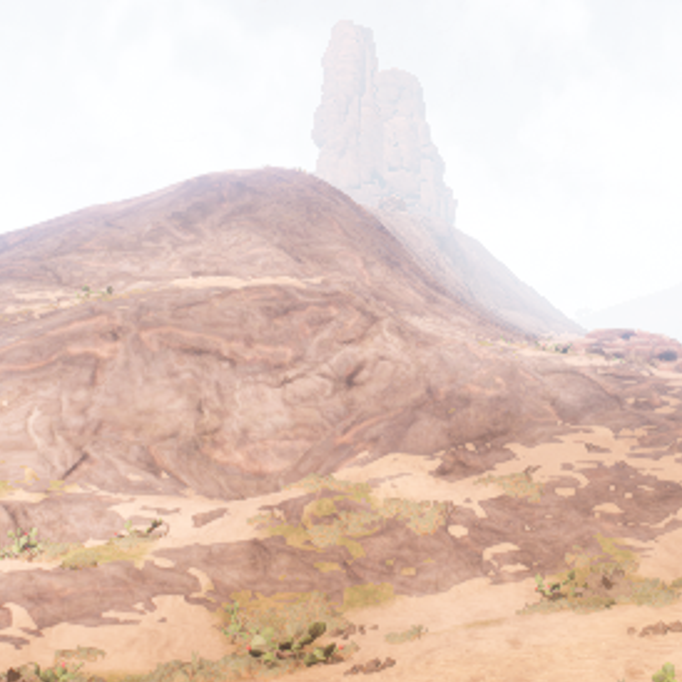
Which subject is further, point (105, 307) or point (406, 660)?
point (105, 307)

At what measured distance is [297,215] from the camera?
45.6 metres

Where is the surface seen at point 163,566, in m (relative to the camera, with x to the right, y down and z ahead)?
(-3.20, 4.27, 17.47)

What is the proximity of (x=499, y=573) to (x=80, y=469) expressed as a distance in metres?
11.2

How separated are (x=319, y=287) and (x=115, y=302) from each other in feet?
22.7

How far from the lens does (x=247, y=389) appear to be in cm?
2693

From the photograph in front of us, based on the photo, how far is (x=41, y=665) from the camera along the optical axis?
579 inches

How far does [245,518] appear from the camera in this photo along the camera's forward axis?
64.4 ft

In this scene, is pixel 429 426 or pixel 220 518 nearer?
pixel 220 518

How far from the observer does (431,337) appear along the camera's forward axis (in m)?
29.9

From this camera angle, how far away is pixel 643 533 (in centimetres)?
1765

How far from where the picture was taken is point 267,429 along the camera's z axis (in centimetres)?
2618

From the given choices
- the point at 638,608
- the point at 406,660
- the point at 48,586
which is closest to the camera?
the point at 406,660

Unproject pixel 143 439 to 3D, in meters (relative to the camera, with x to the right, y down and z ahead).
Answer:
(-5.08, 2.53, 24.16)

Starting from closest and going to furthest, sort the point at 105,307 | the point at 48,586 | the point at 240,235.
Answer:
the point at 48,586
the point at 105,307
the point at 240,235

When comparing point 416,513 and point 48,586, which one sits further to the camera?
point 416,513

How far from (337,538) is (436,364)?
420 inches

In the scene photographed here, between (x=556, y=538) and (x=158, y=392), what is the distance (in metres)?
13.1

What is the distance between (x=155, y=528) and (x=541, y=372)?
1381 cm

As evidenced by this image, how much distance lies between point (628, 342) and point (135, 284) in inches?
1037

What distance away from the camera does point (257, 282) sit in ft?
105

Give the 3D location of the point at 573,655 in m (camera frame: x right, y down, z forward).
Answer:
(3.21, 4.24, 11.00)

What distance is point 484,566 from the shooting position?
17206 millimetres
